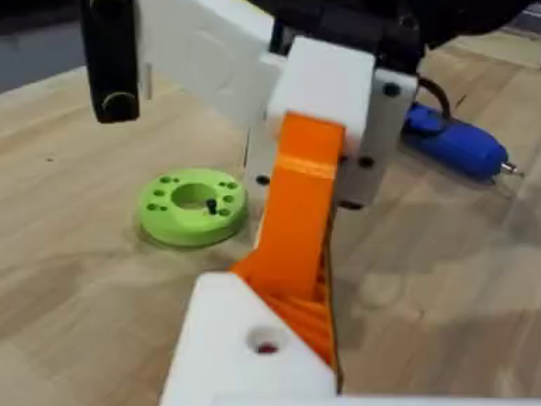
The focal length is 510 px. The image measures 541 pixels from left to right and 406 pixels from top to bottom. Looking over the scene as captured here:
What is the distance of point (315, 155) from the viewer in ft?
0.500

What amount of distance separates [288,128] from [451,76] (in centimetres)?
64.0

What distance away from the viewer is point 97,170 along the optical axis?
508 mm

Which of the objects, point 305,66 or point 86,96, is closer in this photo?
point 305,66

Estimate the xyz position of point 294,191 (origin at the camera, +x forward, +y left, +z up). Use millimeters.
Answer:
(143, -7, 3)

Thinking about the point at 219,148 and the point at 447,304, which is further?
the point at 219,148

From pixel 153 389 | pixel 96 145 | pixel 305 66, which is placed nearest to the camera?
pixel 305 66

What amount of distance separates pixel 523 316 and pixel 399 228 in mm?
128

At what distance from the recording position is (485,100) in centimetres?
66.6

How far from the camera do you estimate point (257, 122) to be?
24.0 centimetres

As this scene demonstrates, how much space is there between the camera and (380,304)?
0.375 meters

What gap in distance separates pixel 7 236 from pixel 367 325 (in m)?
0.290

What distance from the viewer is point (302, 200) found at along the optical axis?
141 mm

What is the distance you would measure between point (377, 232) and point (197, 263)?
0.508 ft

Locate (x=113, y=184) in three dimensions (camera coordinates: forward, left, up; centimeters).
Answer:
(49.1, 14.2, 1.6)

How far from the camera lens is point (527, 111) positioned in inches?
25.34

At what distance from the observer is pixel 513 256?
1.370 ft

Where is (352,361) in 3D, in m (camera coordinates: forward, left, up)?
(0.334, -0.054, -0.106)

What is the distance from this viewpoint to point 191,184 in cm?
45.9

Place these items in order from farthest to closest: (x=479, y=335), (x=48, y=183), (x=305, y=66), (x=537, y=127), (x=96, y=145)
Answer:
(x=537, y=127) > (x=96, y=145) > (x=48, y=183) > (x=479, y=335) > (x=305, y=66)

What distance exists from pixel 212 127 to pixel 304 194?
1.484 ft

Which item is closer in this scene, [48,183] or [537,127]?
[48,183]

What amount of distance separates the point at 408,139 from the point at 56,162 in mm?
358
